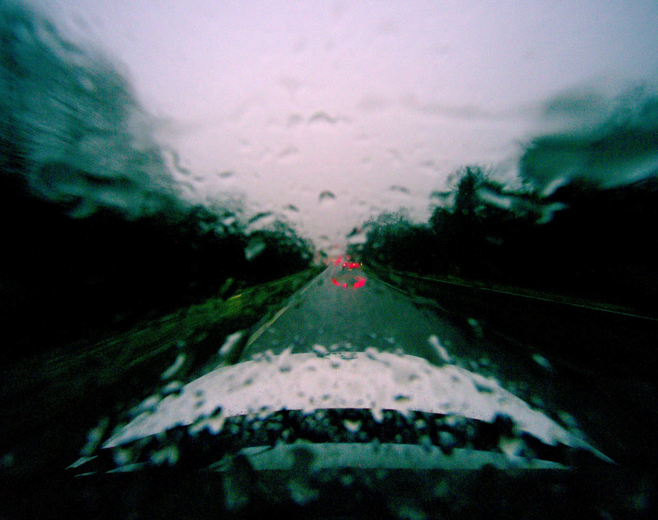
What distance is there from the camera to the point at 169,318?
24.6ft

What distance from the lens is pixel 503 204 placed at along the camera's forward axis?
59.2 feet

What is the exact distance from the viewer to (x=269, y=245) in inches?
1217

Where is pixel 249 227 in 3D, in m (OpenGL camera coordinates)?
(-8.70, 3.20, -25.50)

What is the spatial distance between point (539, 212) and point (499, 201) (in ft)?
12.4

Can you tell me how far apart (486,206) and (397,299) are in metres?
13.5

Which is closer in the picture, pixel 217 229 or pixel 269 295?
pixel 269 295

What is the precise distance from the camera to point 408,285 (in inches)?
549

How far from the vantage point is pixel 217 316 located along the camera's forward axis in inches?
251

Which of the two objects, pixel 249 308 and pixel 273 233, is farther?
pixel 273 233

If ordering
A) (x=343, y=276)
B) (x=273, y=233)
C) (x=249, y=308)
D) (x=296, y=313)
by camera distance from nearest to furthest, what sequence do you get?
1. (x=296, y=313)
2. (x=249, y=308)
3. (x=343, y=276)
4. (x=273, y=233)

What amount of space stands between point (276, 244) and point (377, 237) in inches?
1398

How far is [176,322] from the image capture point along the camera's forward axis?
6.41 m

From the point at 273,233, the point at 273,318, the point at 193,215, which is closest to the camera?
the point at 273,318

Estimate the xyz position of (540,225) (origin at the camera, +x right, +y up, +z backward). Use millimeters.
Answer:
(13800, 2192, -16460)

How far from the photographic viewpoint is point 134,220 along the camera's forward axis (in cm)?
1251

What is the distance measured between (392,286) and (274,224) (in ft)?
86.5

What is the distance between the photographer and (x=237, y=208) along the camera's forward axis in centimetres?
2169

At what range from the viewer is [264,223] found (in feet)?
96.9

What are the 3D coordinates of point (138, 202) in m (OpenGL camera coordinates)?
(-9.67, 2.75, -12.21)

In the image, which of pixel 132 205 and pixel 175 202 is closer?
pixel 175 202

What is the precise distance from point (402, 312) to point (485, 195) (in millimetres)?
15679

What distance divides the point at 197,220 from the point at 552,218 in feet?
76.4
